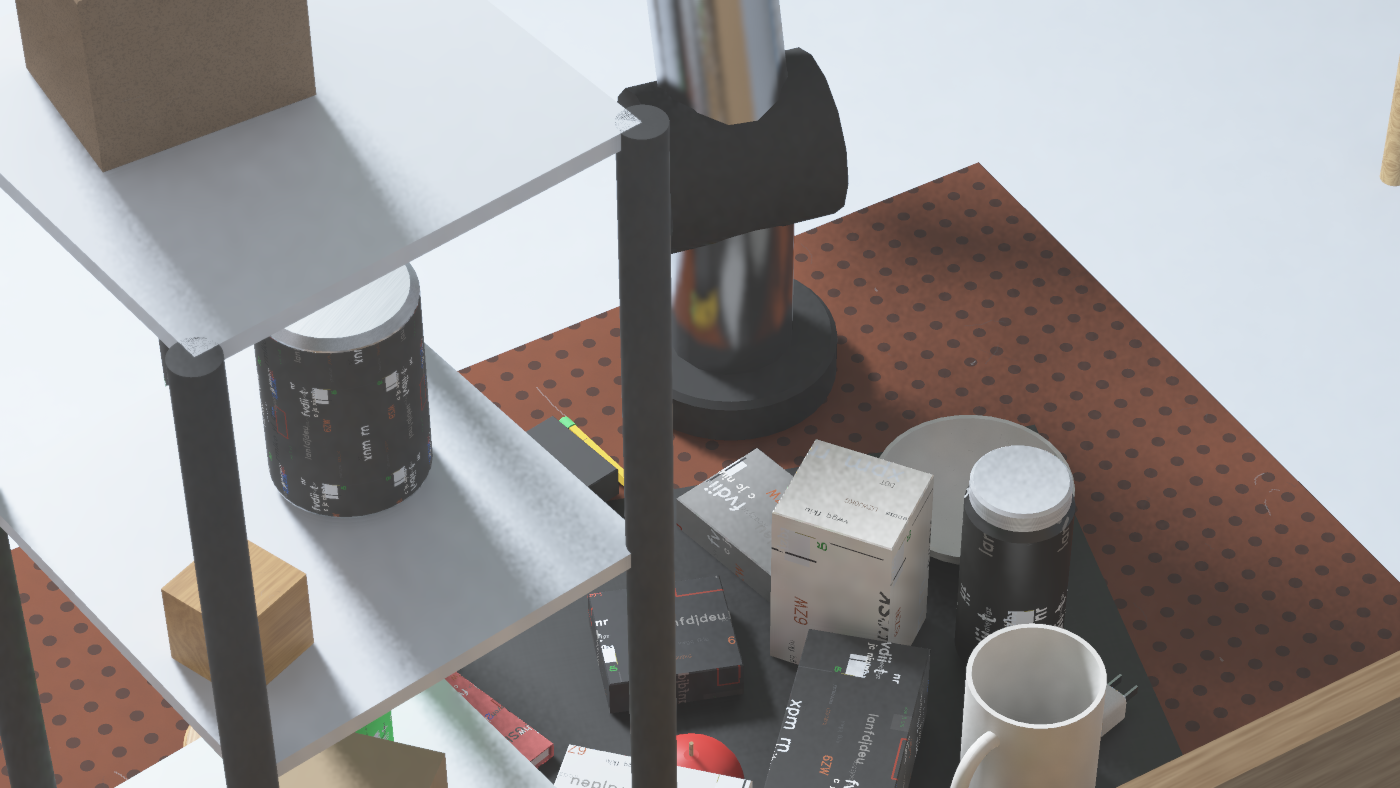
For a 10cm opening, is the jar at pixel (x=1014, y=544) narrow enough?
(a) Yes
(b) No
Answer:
(a)
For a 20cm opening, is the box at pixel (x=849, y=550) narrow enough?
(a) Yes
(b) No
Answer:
(a)
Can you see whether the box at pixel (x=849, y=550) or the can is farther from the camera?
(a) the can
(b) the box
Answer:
(b)
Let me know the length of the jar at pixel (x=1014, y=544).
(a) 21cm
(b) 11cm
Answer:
(b)
